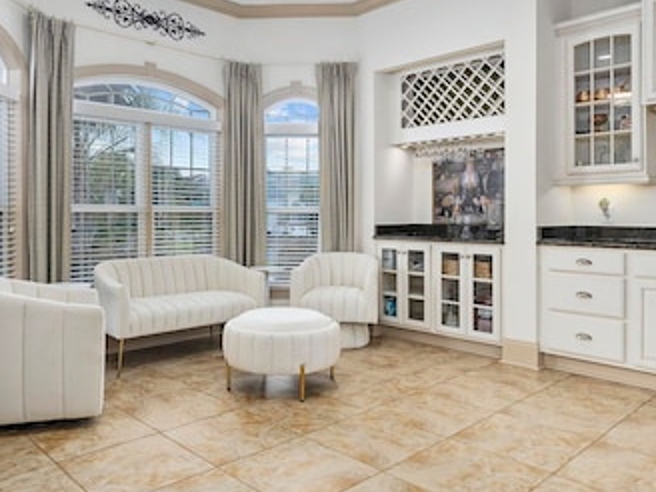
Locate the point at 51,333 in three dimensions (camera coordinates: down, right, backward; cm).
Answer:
(47, -150, -312)

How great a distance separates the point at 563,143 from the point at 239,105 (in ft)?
9.56

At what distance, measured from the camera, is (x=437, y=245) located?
5.14 m

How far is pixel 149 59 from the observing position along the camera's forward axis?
5.07 metres

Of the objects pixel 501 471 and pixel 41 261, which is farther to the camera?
pixel 41 261

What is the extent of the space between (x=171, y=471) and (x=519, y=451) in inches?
67.3

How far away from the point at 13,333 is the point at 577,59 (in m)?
4.38

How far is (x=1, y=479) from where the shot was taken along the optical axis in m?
2.60

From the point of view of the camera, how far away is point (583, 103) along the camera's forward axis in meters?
4.59

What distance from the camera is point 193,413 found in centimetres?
349

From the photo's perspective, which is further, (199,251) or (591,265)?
(199,251)

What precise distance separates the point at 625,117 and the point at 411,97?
1902mm

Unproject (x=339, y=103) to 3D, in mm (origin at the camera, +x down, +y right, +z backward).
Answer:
(-1406, 99, -5640)

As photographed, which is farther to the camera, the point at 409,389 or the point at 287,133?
the point at 287,133

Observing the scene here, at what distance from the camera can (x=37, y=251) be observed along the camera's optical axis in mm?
4220

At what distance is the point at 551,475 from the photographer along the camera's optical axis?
2.75 meters

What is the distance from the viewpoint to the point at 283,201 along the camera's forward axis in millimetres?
5895

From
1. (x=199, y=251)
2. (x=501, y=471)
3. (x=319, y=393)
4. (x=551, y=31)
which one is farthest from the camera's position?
(x=199, y=251)

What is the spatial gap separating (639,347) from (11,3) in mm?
5009

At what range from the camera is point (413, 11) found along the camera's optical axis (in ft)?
17.2

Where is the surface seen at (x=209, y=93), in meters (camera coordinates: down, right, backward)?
(-1.47, -1.15, -5.46)

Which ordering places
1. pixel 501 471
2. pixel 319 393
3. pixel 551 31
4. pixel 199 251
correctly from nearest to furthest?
pixel 501 471 → pixel 319 393 → pixel 551 31 → pixel 199 251

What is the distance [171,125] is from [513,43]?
9.95 ft
